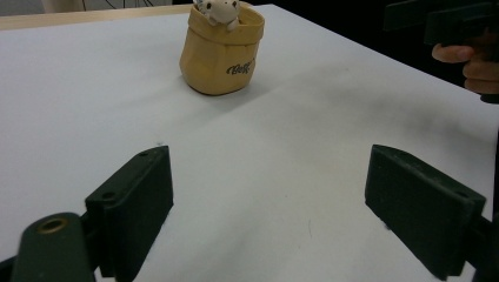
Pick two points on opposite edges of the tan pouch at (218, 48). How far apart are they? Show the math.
Actual size ~ 7.4 cm
Endpoints: (185, 41), (255, 56)
Size in the image = sqrt((255 - 185)**2 + (56 - 41)**2) = 72 px
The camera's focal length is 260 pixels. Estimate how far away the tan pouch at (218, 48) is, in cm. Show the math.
Depth = focal length * actual size / size in the image = 260 * 7.4 / 72 = 26.7 cm
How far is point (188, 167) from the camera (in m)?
0.201
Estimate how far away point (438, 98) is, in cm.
41.3
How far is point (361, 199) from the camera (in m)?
0.215
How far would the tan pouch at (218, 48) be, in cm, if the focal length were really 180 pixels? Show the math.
Depth = focal length * actual size / size in the image = 180 * 7.4 / 72 = 18.5 cm
